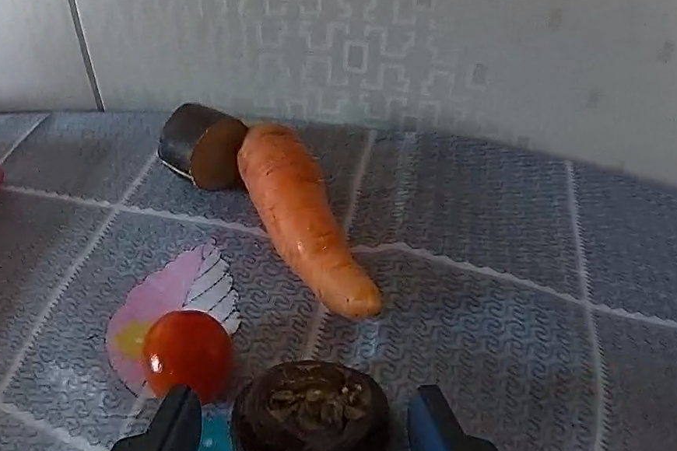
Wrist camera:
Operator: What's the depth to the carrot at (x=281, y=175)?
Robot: The carrot at (x=281, y=175) sits about 7.0 in away.
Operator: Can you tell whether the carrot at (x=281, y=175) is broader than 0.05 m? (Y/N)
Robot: N
